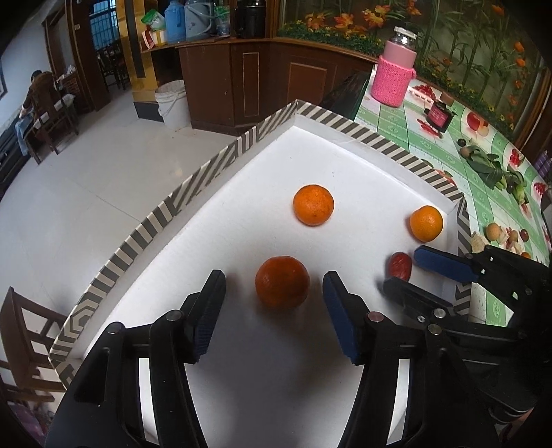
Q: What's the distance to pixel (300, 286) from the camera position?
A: approx. 11.6 cm
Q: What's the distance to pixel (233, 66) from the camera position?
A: approx. 100.8 cm
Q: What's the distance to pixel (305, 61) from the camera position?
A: approx. 97.3 cm
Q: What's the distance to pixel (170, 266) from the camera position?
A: approx. 13.4 cm
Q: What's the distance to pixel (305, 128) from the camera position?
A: approx. 23.0 cm
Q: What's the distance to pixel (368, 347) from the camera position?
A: approx. 6.3 cm
